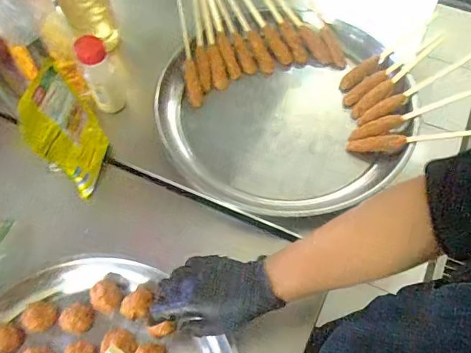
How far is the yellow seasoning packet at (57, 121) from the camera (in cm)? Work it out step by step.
Edges: (25, 89), (99, 176)
Physical size ≈ 16.8 cm
Apparent size = √((99 - 25)² + (176 - 89)²) = 114 px
Focal length ≈ 400 px
Distance from the camera = focal length · physical size / apparent size = 400 · 16.8 / 114 = 58.9 cm
